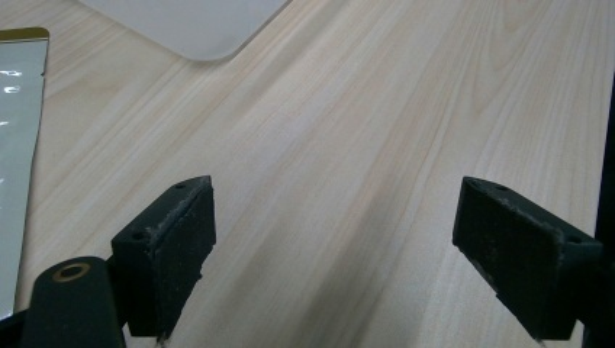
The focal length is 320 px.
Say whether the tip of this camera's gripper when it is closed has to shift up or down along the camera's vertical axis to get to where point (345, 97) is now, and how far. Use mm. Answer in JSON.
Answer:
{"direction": "up", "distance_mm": 49}

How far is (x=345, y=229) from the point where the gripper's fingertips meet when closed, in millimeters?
31

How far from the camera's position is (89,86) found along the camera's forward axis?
0.160m

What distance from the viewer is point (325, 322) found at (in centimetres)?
12.1

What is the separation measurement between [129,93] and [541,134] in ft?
0.727

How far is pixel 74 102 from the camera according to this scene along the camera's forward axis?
155mm

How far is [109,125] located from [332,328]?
0.452 ft

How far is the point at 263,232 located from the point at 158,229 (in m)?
0.072

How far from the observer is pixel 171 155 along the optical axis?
14.7 cm

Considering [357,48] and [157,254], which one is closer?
[157,254]

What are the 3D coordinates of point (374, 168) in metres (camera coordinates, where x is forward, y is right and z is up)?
(0.154, 0.033, 0.003)

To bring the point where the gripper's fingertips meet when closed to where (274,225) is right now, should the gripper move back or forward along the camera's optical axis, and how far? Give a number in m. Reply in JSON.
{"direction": "forward", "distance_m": 0.023}

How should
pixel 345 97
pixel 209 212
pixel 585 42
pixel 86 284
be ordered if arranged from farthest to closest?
pixel 585 42, pixel 345 97, pixel 209 212, pixel 86 284

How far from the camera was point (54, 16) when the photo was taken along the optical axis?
7.05 inches

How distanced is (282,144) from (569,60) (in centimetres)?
19.7

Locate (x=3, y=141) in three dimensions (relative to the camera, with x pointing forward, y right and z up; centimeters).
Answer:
(13.9, -13.5, 1.5)

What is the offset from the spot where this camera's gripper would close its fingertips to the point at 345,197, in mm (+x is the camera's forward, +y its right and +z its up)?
(32, 8, -3)

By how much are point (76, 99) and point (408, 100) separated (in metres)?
0.173

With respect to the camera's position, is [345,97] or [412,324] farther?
[345,97]

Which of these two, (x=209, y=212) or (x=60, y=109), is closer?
(x=209, y=212)

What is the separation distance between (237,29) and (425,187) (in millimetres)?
138

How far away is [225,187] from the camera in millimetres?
142

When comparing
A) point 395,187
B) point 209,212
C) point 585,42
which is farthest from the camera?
point 585,42

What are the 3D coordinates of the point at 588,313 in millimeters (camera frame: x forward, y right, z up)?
(63, 56, -28)

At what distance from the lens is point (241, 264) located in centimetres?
12.8

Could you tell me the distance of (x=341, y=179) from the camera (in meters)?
0.150

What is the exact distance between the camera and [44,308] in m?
0.052
